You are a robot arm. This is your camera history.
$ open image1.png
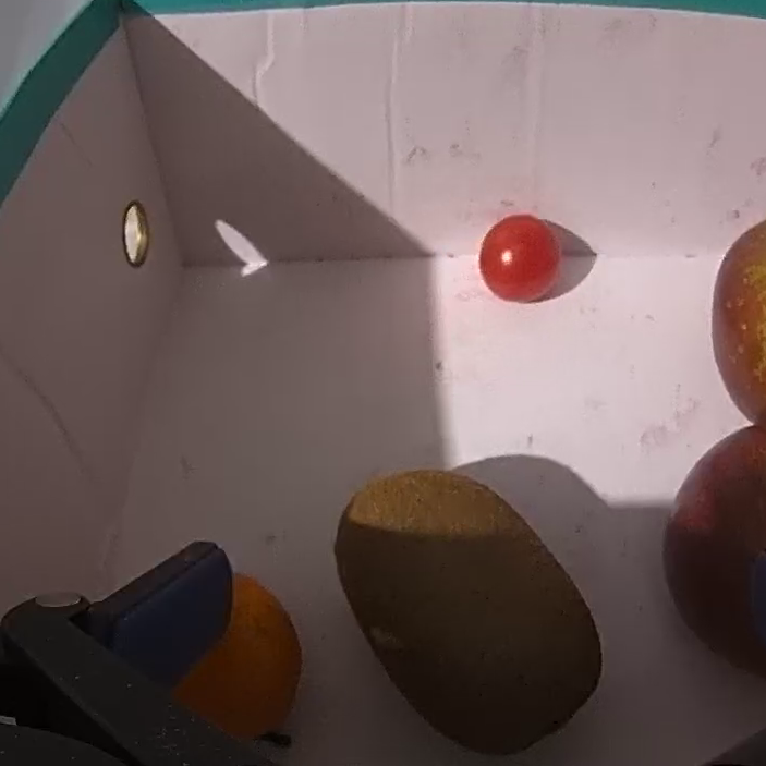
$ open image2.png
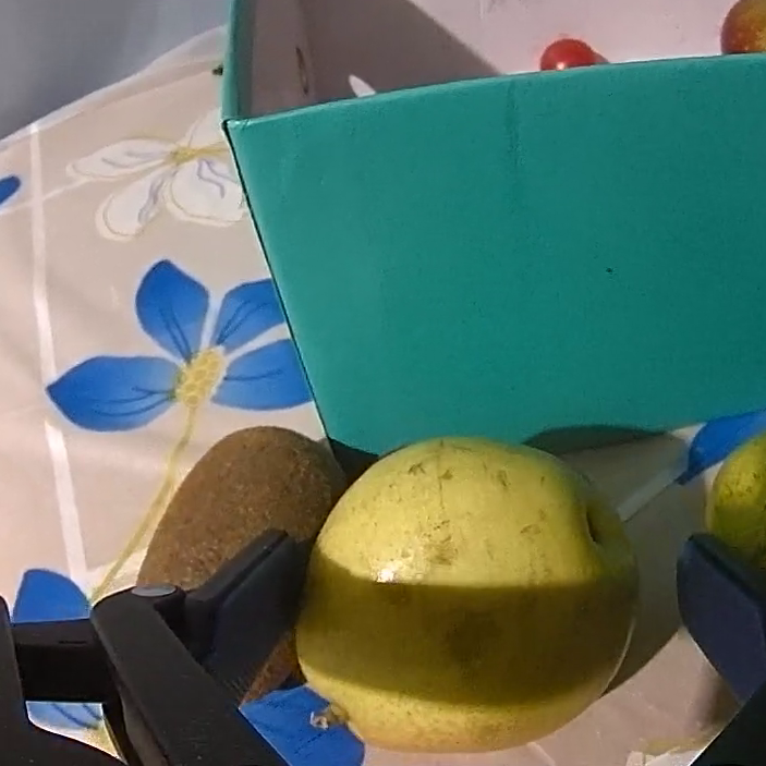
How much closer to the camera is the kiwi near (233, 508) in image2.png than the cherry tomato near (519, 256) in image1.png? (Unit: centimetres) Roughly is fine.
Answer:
8 cm
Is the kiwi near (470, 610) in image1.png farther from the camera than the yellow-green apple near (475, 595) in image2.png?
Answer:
yes
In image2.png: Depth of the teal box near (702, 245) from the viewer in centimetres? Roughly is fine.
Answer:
17 cm
